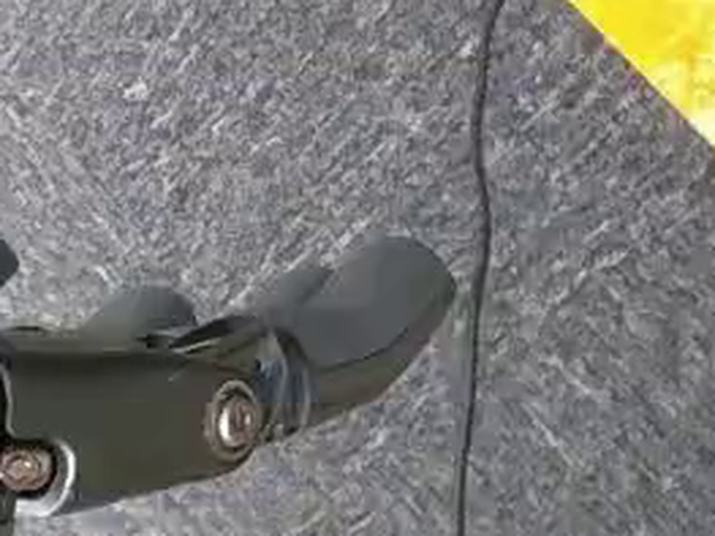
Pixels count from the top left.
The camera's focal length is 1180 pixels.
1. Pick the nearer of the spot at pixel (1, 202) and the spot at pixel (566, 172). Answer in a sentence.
The spot at pixel (566, 172) is nearer the lens.
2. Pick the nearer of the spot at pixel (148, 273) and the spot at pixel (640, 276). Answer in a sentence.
The spot at pixel (640, 276) is nearer the lens.
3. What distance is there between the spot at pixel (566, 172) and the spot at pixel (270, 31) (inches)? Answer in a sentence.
The distance is about 8.1in.
